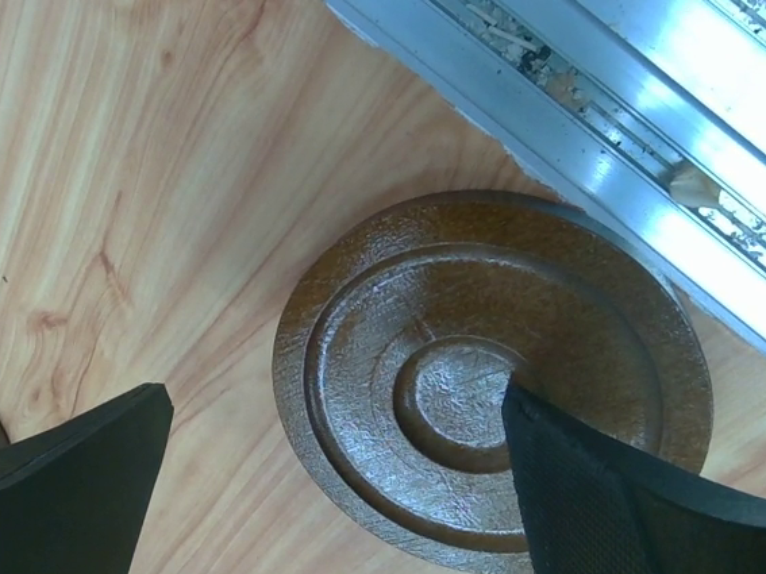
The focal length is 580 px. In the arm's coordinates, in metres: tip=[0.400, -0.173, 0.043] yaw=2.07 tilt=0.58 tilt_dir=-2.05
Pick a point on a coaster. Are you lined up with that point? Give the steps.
Coaster: pixel (420, 365)
Spot straight below the gripper: (342, 381)
Offset right in the image ≈ 0.021 m
Offset up in the image ≈ 0.008 m
Image right, in the arm's axes = (cos(yaw), sin(yaw)) = (cos(2.07), sin(2.07)) = (-0.479, 0.878)
Image up, in the arm's axes = (-sin(yaw), cos(yaw)) = (-0.878, -0.479)
Move = offset right × image right + offset up × image up = 0.021 × (-0.479, 0.878) + 0.008 × (-0.878, -0.479) = (-0.017, 0.015) m
Target = tip + move = (0.400, -0.173) + (-0.017, 0.015) = (0.383, -0.158) m
Distance to move = √((-0.017)² + 0.015²) = 0.023 m
Lined up (within 0.02 m)? 0.023 ≥ 0.02, so no
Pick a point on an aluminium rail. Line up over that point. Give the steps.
Aluminium rail: pixel (731, 162)
Spot straight below the gripper: (342, 381)
Offset right in the image ≈ 0.084 m
Offset up in the image ≈ 0.059 m
Image right, in the arm's axes = (cos(yaw), sin(yaw)) = (cos(2.07), sin(2.07)) = (-0.479, 0.878)
Image up, in the arm's axes = (-sin(yaw), cos(yaw)) = (-0.878, -0.479)
Move = offset right × image right + offset up × image up = 0.084 × (-0.479, 0.878) + 0.059 × (-0.878, -0.479) = (-0.092, 0.045) m
Target = tip + move = (0.400, -0.173) + (-0.092, 0.045) = (0.308, -0.128) m
Distance to move = √((-0.092)² + 0.045²) = 0.102 m
Already lined up (within 0.02 m)? 0.102 ≥ 0.02, so no
